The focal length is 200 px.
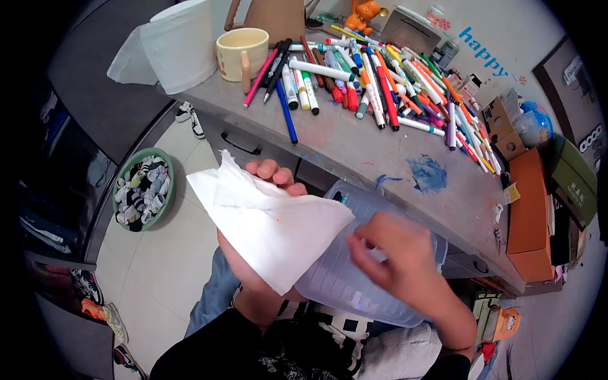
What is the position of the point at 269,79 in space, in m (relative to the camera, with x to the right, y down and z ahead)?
(-0.078, -0.194, 0.274)

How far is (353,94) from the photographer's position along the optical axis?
303mm

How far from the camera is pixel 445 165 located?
0.325 m

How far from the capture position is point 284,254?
0.609 feet

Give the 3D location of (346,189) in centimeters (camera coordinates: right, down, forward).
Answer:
(5.4, -1.3, 35.1)

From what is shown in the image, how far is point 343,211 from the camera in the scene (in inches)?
8.28

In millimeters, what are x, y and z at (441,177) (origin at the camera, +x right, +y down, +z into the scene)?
(233, -36, 309)

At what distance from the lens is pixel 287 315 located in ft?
1.364

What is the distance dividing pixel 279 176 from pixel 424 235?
0.152 m

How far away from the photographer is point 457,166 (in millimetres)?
337

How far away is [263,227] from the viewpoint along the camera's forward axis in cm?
18.7

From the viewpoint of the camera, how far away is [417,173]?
29.3cm

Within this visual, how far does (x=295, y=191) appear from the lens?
0.180 m

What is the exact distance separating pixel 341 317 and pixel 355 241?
0.348 m

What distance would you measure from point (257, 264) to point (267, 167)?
9.1 centimetres
